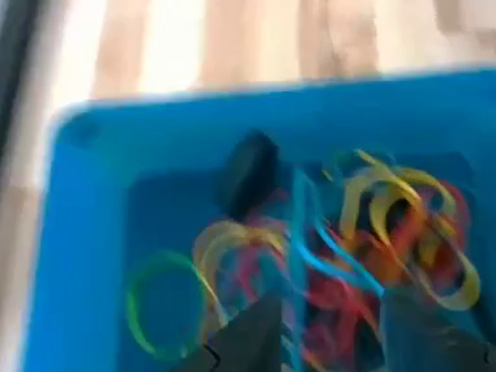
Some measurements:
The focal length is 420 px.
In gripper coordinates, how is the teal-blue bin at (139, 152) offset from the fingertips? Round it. My fingers reach the teal-blue bin once I move 11 cm left, 1 cm up and 18 cm forward.
